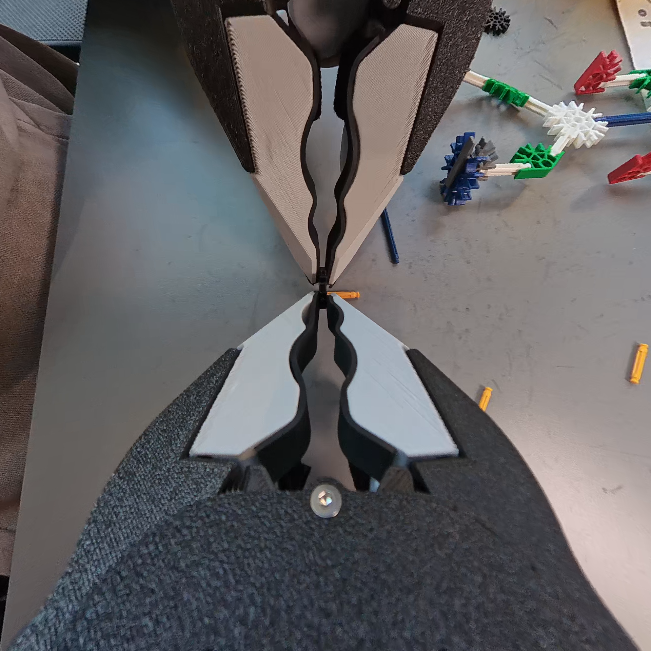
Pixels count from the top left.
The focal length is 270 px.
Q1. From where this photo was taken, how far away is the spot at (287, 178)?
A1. 10.8 centimeters.

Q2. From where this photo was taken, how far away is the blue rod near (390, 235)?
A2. 17.0 centimeters.

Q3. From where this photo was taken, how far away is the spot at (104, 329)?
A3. 15.5 centimeters.

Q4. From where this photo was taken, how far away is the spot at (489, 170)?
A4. 16.2 centimeters.

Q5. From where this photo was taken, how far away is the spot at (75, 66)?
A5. 22.0 centimeters.

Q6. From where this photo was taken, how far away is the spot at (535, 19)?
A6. 21.5 centimeters.

